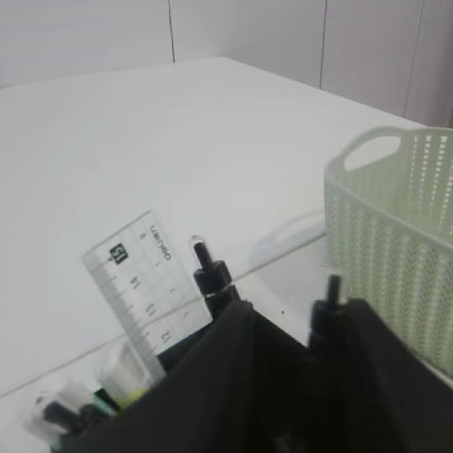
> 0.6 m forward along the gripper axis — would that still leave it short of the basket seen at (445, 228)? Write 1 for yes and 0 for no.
0
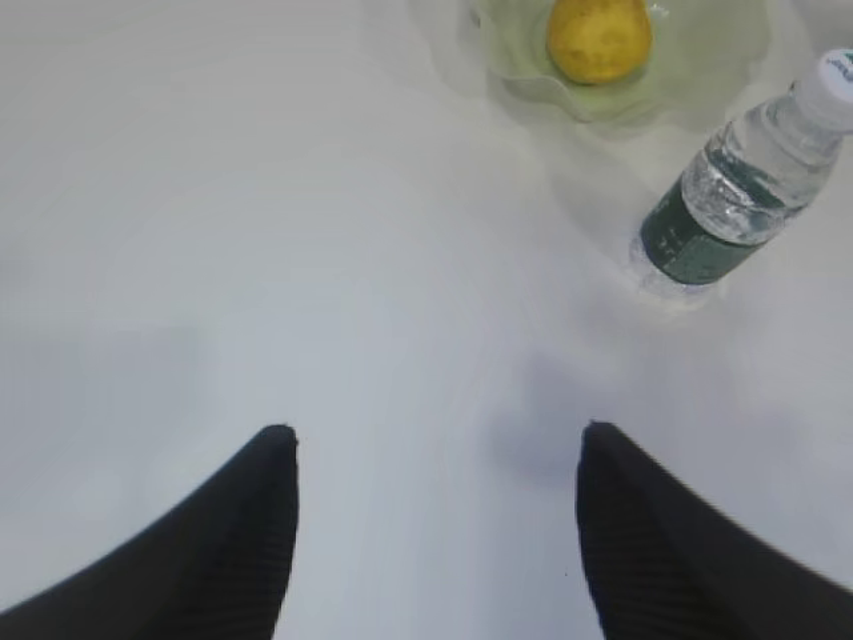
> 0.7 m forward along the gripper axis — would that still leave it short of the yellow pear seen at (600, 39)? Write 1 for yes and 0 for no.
0
